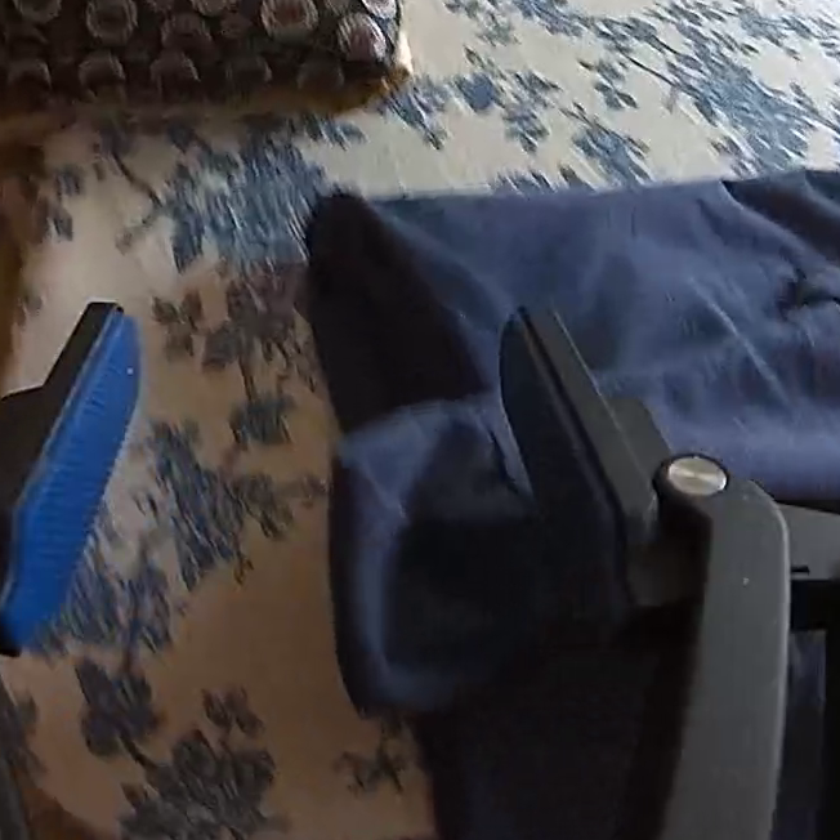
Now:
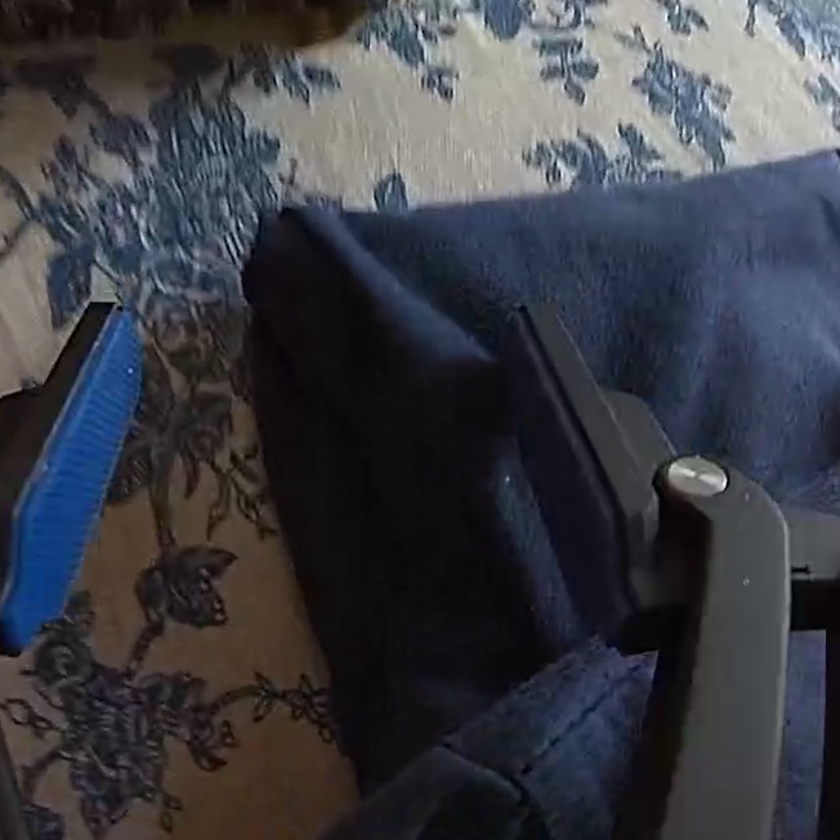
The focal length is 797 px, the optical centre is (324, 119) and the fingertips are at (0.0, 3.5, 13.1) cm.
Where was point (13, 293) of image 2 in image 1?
[150, 254]
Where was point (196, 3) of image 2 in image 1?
[275, 76]
